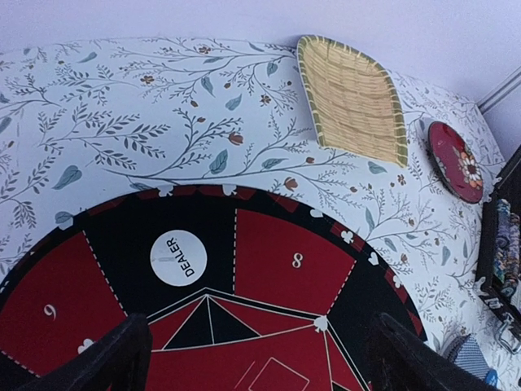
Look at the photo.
how much sideways and how much vertical for the gripper to target the woven straw basket near (353, 99)
(Unit: millimetres)

right 135 mm and up 49 mm

Is the gripper going to be short of the woven straw basket near (353, 99) even after moving 400 mm in the direction it points? Return a boolean.

false

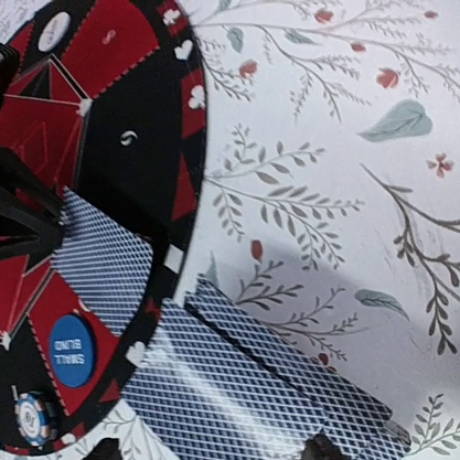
Is the gripper going to be short of the blue button near (72, 344) even after moving 200 mm in the direction it points? Return a boolean.

false

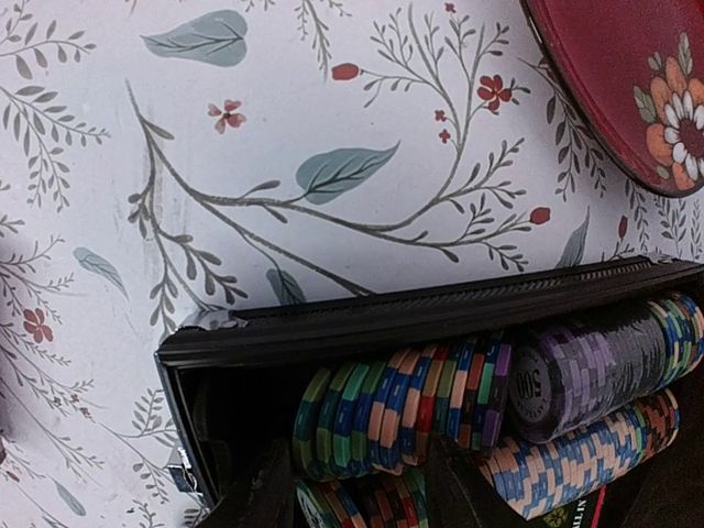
Is the gripper going to be short of the red plate near (627, 57) even after moving 100 mm in the direction it points? Return a boolean.

false

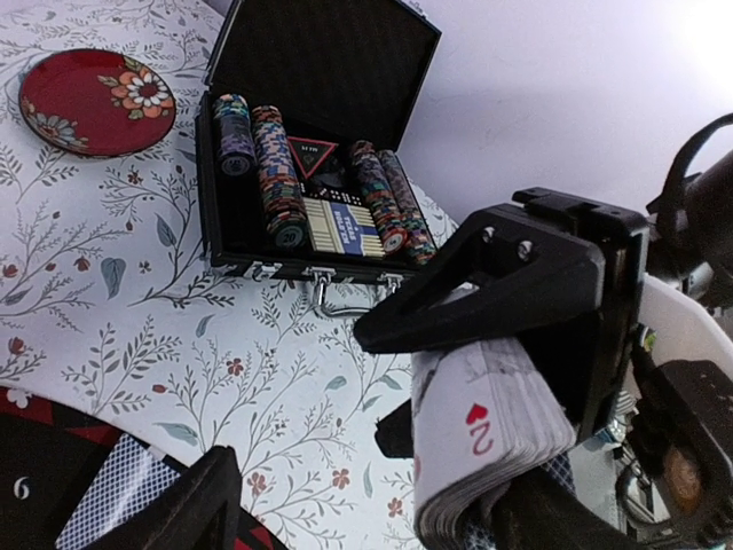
Is the gripper going to be short of the dark-red plate near (93, 102) even after moving 100 mm in the direction it points? Return a boolean.

true

